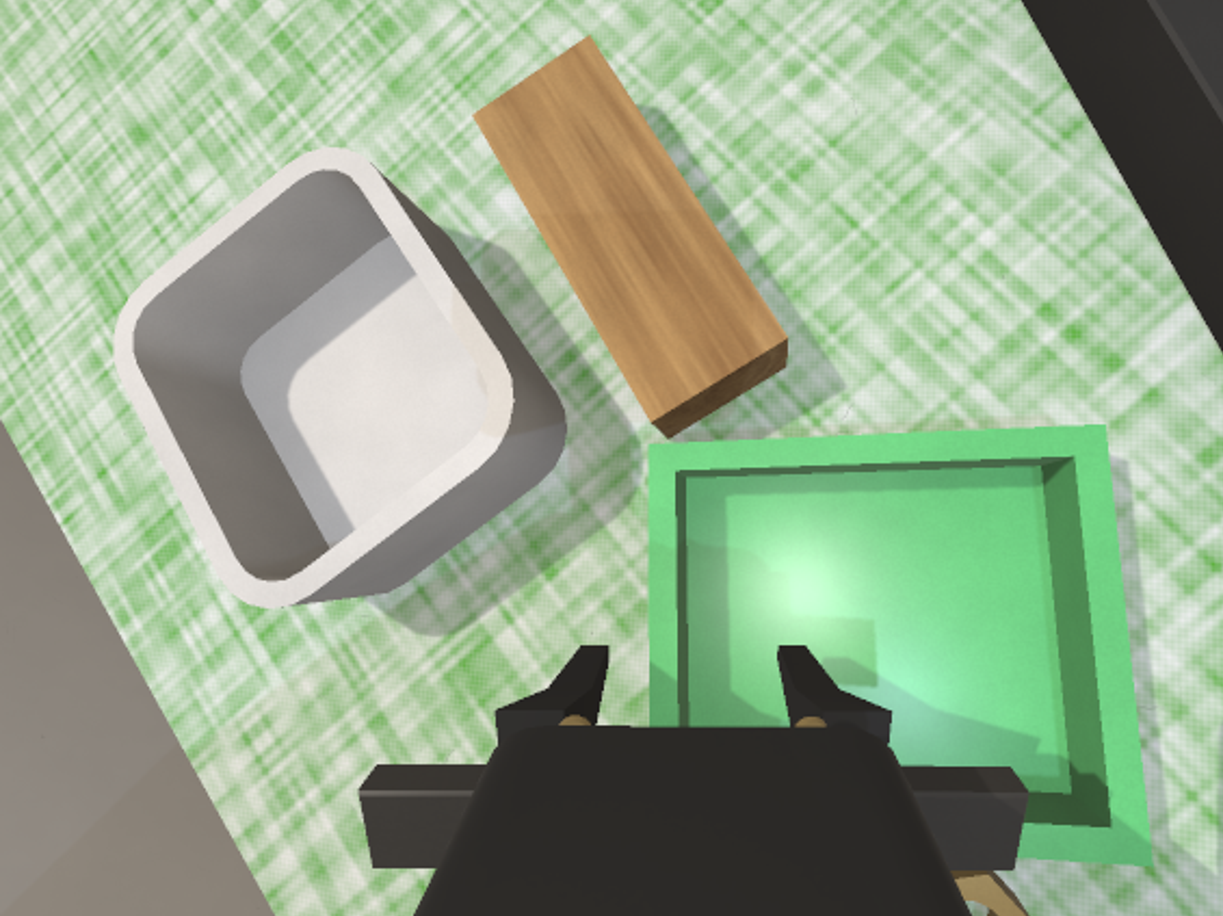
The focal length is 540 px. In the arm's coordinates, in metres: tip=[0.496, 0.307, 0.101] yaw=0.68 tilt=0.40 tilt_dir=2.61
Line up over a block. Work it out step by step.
Block: at (633, 241)
Where the gripper would land: (703, 638)
Error right in the picture ~ -0.016 m
Error up in the picture ~ 0.104 m
Picture right, in the arm's axes = (cos(yaw), sin(yaw)) = (cos(0.68), sin(0.68)) = (0.778, 0.629)
Picture up, in the arm's axes = (-sin(yaw), cos(yaw)) = (-0.629, 0.778)
Move = error right * picture right + error up * picture up = -0.016 * (0.778, 0.629) + 0.104 * (-0.629, 0.778) = (-0.078, 0.071) m
Target = tip + move = (0.496, 0.307) + (-0.078, 0.071) = (0.418, 0.378) m
Length of the move = sqrt((-0.078)**2 + 0.071**2) = 0.105 m
Lined up already (within 0.02 m)? 0.105 >= 0.02, so no
